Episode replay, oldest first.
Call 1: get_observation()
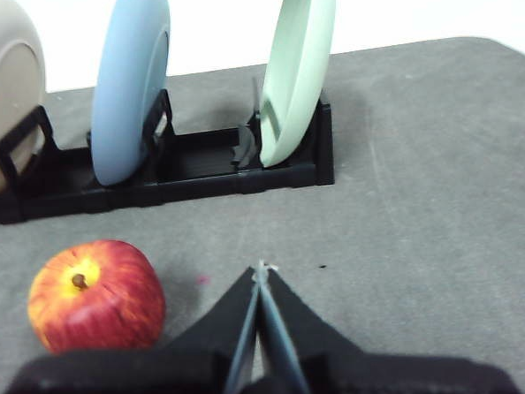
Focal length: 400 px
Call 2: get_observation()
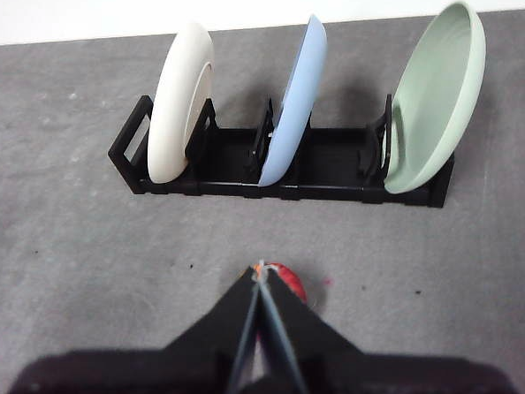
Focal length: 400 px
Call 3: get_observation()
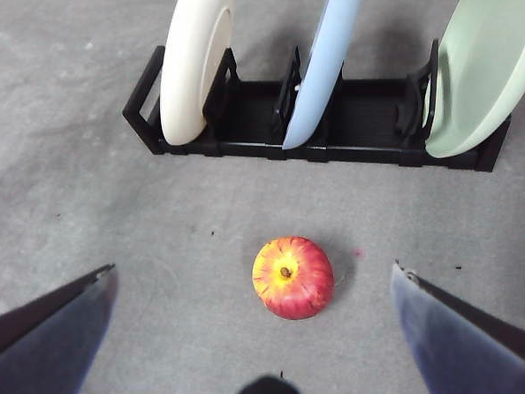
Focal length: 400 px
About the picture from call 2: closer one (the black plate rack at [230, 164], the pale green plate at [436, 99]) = pale green plate
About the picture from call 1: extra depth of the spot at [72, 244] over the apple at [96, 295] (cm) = 13.9
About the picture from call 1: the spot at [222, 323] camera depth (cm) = 9.0
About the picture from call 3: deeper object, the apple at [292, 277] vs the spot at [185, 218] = spot at [185, 218]
